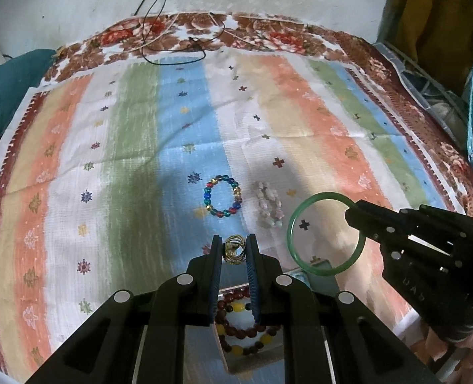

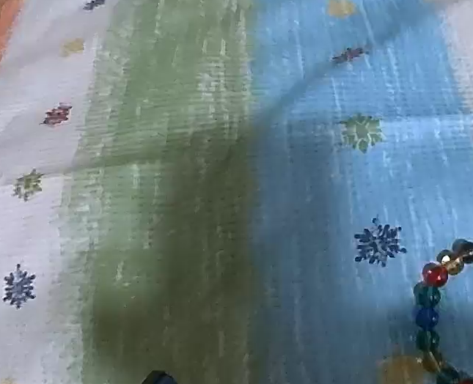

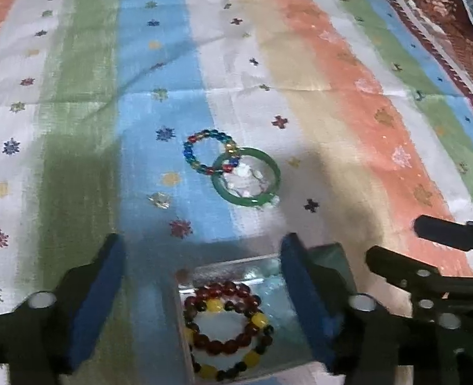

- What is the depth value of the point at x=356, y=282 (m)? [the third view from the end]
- about 0.251 meters
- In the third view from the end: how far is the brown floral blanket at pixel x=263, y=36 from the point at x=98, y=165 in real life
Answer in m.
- about 0.745 meters
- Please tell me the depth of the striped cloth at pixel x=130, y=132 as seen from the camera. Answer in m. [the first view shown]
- about 0.344 meters
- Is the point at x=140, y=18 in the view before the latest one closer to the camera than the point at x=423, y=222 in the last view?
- no
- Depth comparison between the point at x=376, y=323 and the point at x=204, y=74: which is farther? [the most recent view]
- the point at x=204, y=74
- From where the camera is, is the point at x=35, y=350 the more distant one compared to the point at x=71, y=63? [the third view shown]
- no
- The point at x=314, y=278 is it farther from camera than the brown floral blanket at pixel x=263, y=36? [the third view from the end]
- no
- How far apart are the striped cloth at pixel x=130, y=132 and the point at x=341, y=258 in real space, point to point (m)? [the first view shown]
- about 0.431 meters
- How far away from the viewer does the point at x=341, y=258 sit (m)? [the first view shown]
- about 0.271 meters
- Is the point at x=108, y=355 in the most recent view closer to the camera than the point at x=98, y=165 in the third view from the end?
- yes
